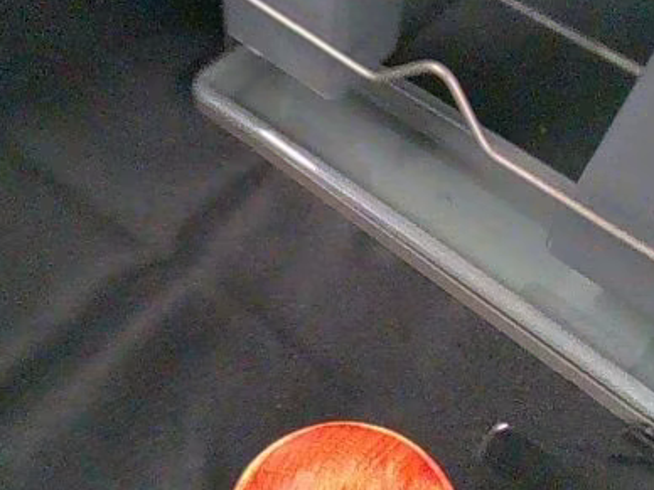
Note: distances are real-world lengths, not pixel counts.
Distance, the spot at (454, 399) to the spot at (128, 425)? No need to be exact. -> ~12cm.
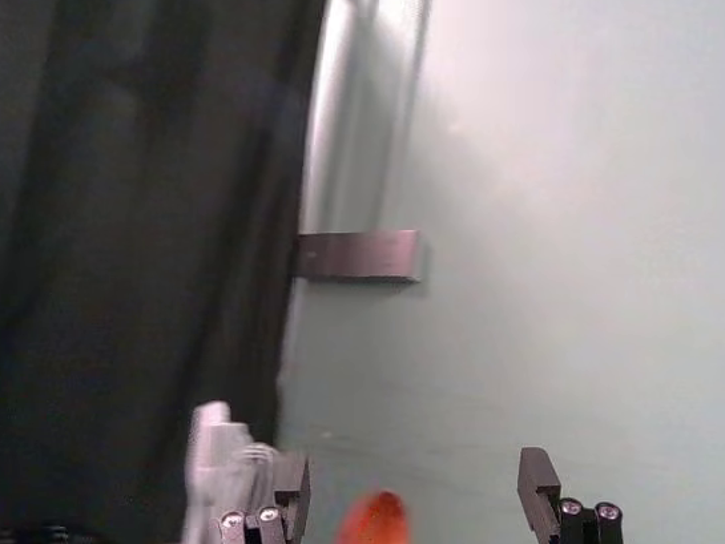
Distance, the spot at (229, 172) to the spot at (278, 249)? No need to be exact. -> ~17cm.
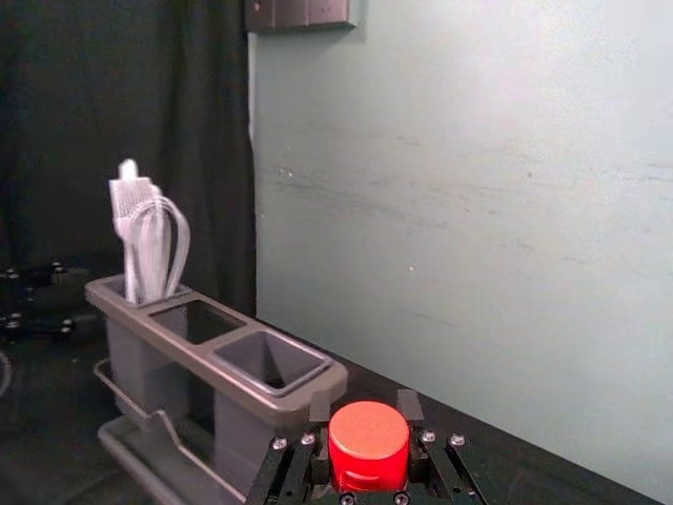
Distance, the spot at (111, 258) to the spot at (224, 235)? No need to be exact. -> ~25cm.
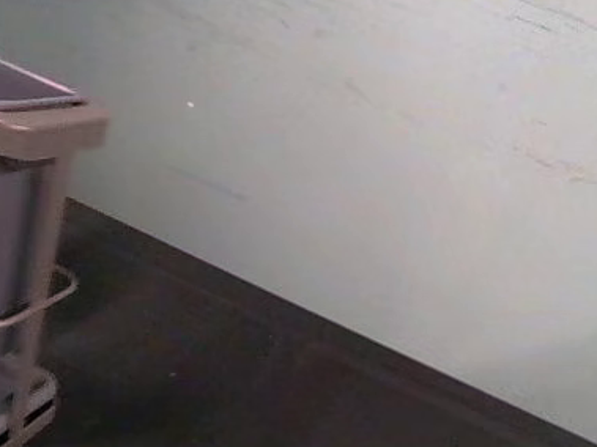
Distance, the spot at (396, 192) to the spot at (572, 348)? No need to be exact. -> ~28cm.
